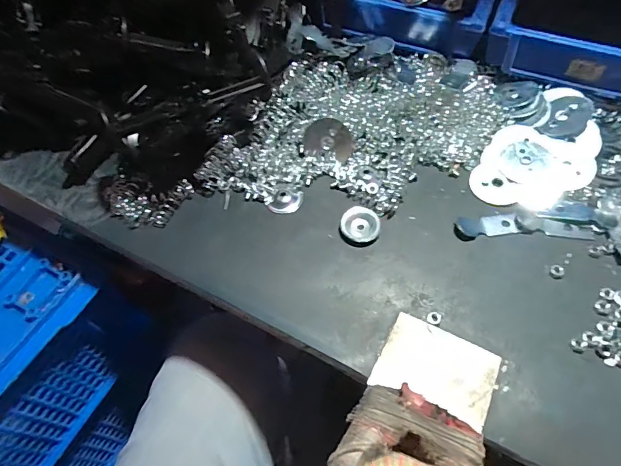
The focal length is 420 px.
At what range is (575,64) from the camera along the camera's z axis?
0.396 meters

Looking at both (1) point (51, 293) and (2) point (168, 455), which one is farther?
(1) point (51, 293)

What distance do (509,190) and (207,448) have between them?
0.354 metres

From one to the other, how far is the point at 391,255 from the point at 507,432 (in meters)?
0.146

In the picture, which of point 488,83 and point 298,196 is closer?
point 298,196

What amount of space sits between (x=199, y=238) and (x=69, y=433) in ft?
1.063

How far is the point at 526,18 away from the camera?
1.450 feet

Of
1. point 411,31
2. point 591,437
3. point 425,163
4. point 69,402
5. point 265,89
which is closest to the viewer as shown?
point 591,437

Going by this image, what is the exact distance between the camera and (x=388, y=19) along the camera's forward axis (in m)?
0.435

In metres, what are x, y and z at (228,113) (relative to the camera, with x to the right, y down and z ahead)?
(-0.084, -0.122, 0.427)

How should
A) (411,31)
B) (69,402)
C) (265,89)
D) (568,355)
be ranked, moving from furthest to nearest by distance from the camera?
(69,402)
(411,31)
(265,89)
(568,355)

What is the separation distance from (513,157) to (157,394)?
1.326 ft

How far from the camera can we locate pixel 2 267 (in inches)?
18.09

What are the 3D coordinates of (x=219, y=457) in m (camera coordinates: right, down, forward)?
(-0.081, 0.200, 0.372)

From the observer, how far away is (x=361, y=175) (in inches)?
15.47

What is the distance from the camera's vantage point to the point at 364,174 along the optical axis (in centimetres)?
39.2

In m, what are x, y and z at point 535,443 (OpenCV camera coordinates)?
(0.144, 0.134, 0.267)

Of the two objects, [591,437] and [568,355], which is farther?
[568,355]

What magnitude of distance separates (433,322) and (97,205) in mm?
308

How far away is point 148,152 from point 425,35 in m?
0.303

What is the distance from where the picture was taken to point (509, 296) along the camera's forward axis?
1.055 ft

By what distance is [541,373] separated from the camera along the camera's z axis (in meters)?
0.287

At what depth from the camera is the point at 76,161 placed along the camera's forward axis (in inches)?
15.18
